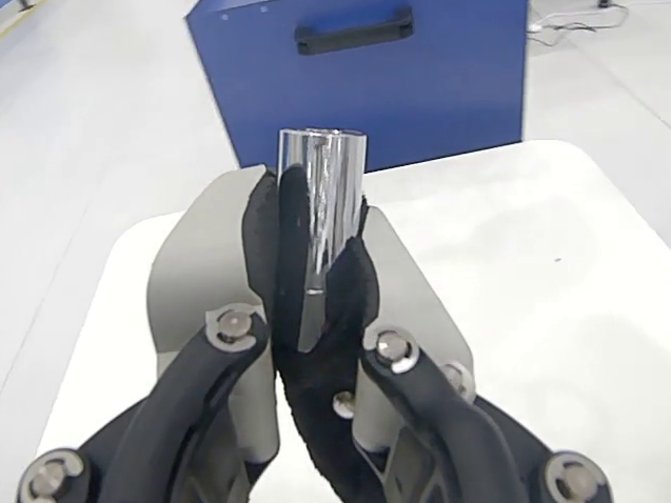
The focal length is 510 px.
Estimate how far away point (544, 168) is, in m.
0.597
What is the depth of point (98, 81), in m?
2.821
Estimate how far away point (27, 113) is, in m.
2.701
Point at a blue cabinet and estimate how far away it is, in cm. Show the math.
Position in the image: (356, 48)
Opposite edges: (205, 68), (527, 1)
Size in the image = √((527 − 205)² + (68 − 1)²) = 329 px
Actual size ≈ 40.3 cm
Distance = focal length × actual size / size in the image = 510 × 40.3 / 329 = 62.5 cm
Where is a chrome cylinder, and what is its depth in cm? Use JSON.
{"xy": [323, 187], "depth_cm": 11.1}
